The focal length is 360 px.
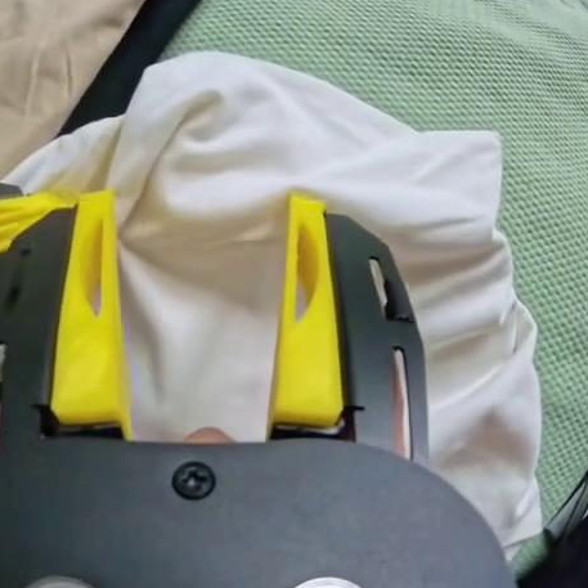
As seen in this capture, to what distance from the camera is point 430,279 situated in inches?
10.26

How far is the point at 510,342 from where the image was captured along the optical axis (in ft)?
0.876

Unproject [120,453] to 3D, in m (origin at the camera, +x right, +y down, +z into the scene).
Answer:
(-0.026, 0.027, 0.051)

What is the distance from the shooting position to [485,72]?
12.13 inches

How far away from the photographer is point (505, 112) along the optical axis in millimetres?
306

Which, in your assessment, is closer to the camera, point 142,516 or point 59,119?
point 142,516

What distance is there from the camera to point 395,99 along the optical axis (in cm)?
29.0

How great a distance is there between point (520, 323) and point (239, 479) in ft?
0.995

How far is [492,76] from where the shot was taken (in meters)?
0.311

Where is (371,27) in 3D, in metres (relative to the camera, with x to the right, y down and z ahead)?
(0.092, -0.253, 0.293)

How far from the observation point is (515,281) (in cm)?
29.7

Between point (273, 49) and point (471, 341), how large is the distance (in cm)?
30.0

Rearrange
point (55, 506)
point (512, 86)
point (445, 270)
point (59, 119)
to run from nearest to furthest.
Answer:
point (55, 506) < point (59, 119) < point (445, 270) < point (512, 86)

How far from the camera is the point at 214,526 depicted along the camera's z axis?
0.160 ft

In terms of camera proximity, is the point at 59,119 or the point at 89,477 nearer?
the point at 89,477

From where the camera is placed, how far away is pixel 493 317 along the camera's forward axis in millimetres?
253

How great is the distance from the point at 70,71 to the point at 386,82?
27.2cm

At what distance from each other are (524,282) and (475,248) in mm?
92

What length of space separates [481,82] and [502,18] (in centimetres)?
13.2

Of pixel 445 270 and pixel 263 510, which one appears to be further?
pixel 445 270

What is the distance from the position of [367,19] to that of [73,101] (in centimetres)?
29.4

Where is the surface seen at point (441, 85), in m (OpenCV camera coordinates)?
(0.153, -0.187, 0.298)

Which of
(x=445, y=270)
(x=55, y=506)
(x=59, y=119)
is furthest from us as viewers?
(x=445, y=270)
